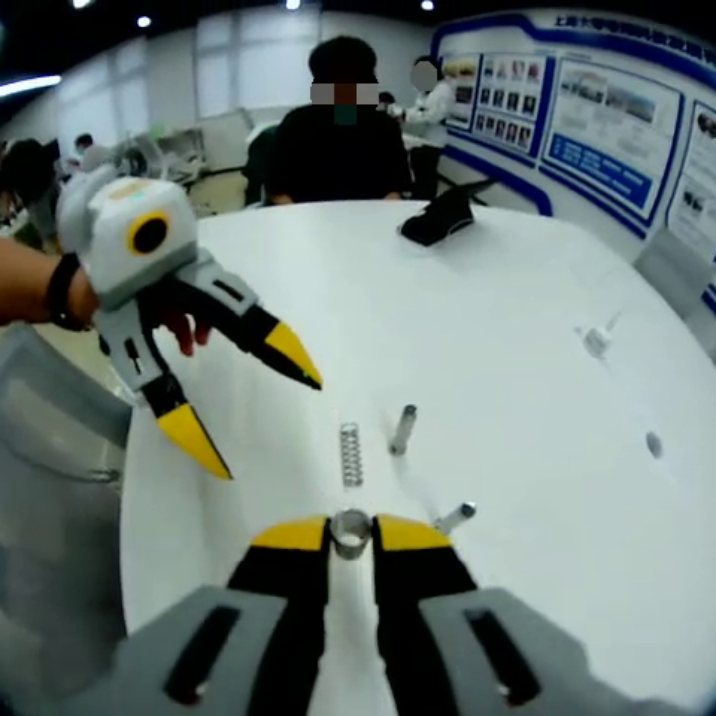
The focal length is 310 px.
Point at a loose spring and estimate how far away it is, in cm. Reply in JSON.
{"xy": [352, 454], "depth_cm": 25.2}
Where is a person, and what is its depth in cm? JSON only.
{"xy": [349, 127], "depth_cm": 77.2}
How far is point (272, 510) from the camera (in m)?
0.219
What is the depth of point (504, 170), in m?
2.367
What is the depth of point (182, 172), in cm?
187.5
